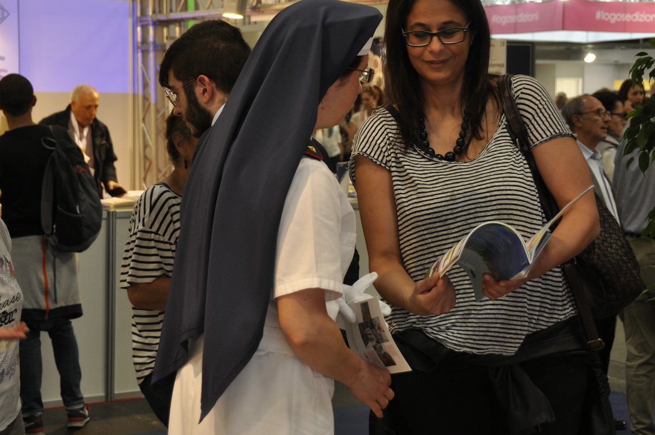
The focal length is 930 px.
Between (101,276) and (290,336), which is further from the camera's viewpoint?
(101,276)

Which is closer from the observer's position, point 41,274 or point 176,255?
point 176,255

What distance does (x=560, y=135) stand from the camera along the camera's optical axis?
1956mm

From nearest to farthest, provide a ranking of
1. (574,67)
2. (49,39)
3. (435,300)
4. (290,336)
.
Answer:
(290,336) → (435,300) → (49,39) → (574,67)

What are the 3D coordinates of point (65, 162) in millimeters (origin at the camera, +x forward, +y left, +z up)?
(4697, 1316, 276)

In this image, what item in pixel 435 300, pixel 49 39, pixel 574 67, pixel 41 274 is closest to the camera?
pixel 435 300

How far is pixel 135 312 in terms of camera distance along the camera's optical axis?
2.50 metres

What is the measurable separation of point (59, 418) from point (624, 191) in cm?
321

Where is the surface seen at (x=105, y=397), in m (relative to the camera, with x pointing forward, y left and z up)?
(5.51, 1.30, -1.05)

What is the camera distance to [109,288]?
18.0 feet

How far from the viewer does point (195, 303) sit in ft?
4.98

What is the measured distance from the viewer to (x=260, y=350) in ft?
4.92

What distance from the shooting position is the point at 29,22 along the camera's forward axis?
10.8m

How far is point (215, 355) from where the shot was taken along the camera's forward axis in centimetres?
145

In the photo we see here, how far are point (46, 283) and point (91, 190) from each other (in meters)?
0.52

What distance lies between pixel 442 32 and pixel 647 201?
268 centimetres

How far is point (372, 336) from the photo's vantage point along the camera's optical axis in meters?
1.63

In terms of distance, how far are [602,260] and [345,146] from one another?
7152 millimetres

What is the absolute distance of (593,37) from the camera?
1450 centimetres

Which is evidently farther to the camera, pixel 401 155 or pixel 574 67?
pixel 574 67

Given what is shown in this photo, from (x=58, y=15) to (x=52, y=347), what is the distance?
6829mm

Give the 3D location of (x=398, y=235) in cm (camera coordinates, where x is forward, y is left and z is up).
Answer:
(201, -15, -4)

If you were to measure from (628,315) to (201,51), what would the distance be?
315 centimetres
